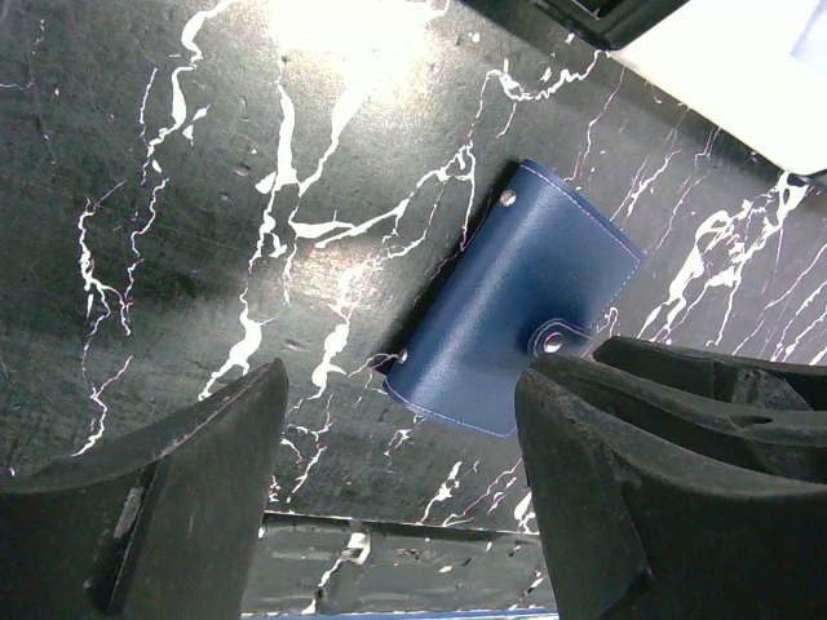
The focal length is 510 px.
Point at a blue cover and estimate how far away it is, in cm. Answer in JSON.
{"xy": [547, 264], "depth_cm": 19.3}
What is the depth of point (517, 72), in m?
0.18
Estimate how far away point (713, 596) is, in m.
0.06
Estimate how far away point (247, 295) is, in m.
0.18
